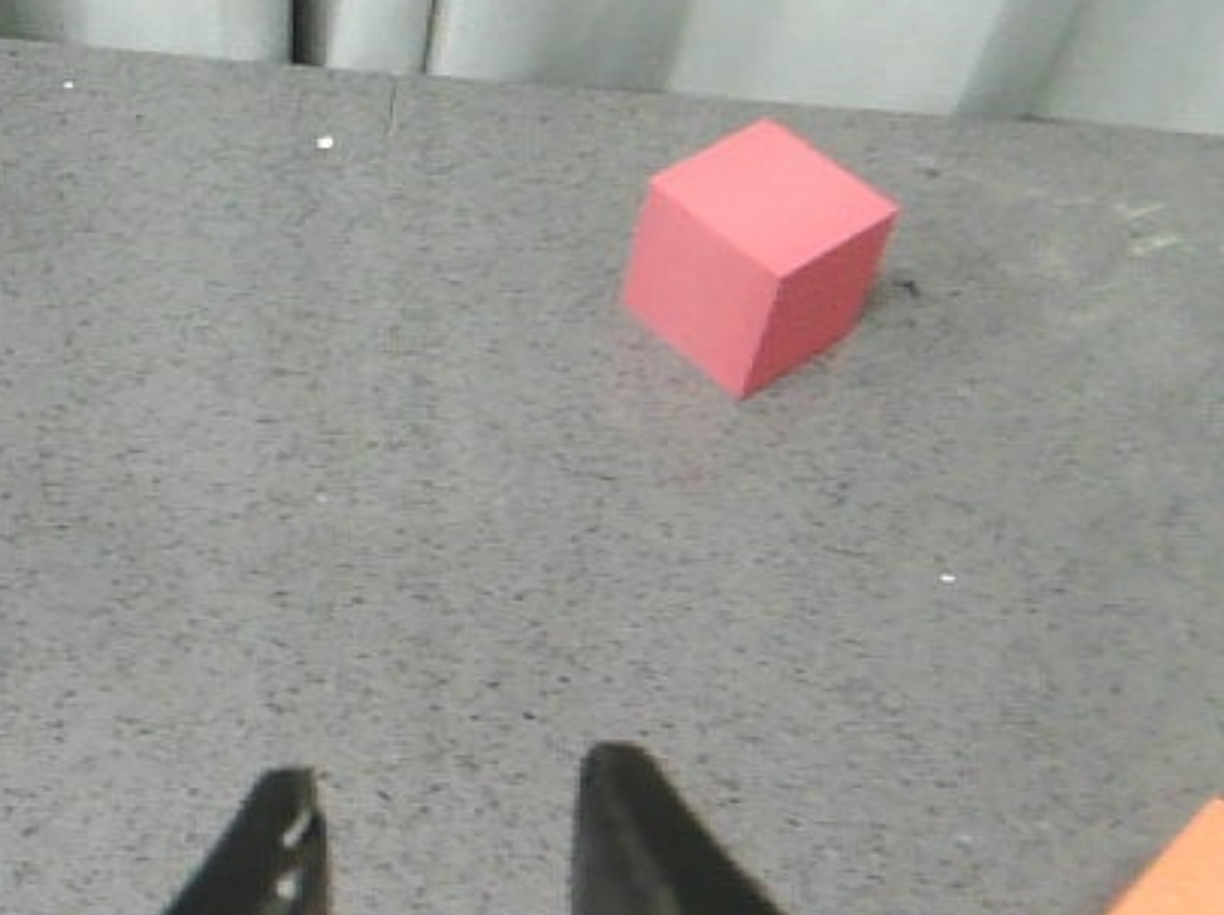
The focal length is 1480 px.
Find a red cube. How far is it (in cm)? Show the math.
Pixel: (757, 249)
Edges: (684, 353), (818, 155)
Span in pixels = √((818 - 684)² + (353 - 155)²) = 239 px
Physical span ≈ 8.2 cm
Distance from the camera = focal length × physical span / span in pixels = 1480 × 8.2 / 239 = 50.8 cm
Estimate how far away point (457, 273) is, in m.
0.56
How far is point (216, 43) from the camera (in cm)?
63.3
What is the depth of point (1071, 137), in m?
0.64
